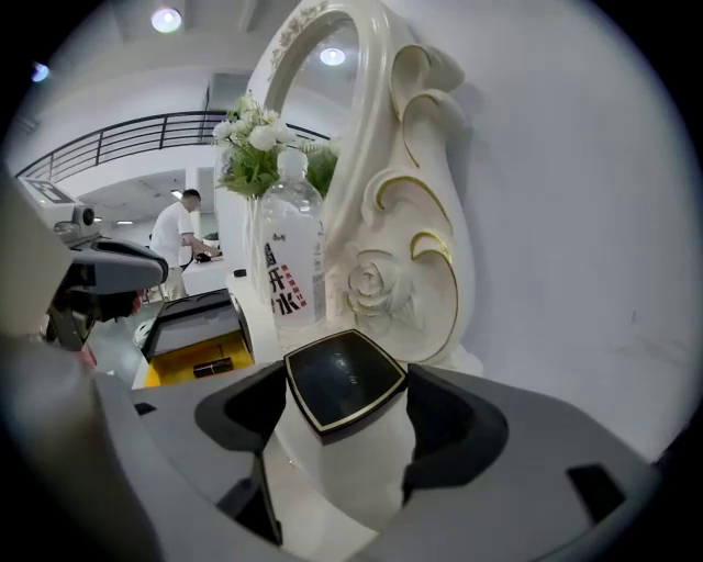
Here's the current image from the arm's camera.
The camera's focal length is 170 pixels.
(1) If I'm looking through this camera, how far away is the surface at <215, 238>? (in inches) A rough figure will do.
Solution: 79 in
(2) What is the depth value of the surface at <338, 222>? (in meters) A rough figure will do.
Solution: 0.18 m
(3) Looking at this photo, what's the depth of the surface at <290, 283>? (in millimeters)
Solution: 151 mm
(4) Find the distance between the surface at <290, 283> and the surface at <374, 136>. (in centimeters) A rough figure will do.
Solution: 16 cm
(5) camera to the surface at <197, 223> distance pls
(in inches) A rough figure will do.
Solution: 88 in
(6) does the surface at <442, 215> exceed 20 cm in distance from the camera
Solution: no
